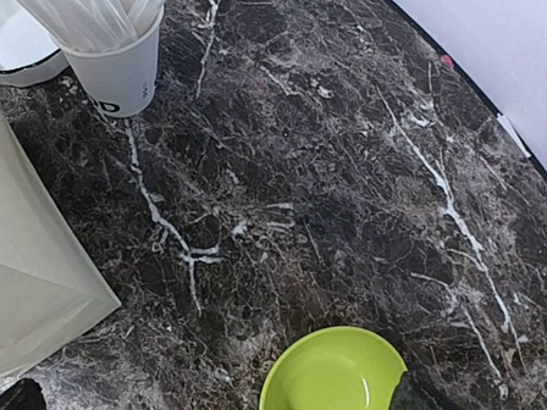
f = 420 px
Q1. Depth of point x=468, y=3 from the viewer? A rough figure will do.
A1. 0.41 meters

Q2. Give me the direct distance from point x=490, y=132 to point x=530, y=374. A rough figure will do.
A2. 0.26 meters

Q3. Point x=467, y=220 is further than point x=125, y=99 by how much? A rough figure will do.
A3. 0.06 meters

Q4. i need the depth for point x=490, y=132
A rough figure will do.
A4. 0.43 meters

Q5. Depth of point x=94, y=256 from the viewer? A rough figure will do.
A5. 0.32 meters

